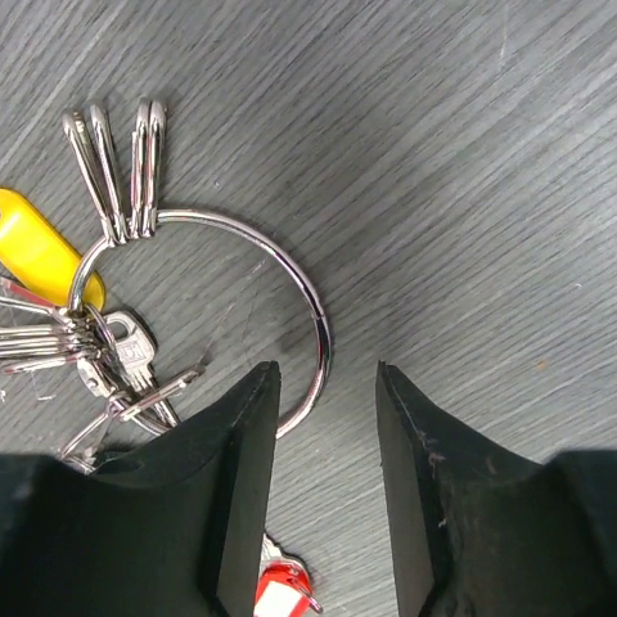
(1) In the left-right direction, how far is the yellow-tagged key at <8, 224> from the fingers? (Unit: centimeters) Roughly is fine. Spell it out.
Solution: ten centimetres left
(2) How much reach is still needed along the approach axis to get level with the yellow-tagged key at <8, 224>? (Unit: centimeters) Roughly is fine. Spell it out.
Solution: three centimetres
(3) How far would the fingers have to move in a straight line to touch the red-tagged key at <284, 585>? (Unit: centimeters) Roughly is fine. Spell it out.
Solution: ten centimetres
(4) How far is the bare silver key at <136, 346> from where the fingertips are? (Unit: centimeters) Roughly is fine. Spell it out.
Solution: six centimetres
